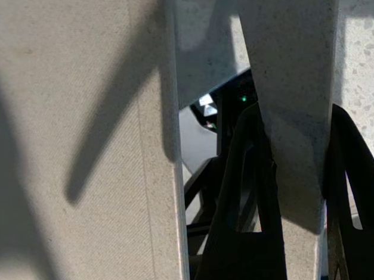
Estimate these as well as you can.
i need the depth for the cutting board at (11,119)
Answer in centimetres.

Roughly 20.4cm from the viewpoint.

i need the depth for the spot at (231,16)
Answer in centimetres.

Roughly 16.5cm from the viewpoint.

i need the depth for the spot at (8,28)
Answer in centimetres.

Roughly 17.9cm from the viewpoint.

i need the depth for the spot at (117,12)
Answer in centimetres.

Roughly 15.4cm from the viewpoint.

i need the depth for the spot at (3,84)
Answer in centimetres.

Roughly 19.8cm from the viewpoint.

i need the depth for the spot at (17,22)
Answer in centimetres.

Roughly 17.5cm from the viewpoint.

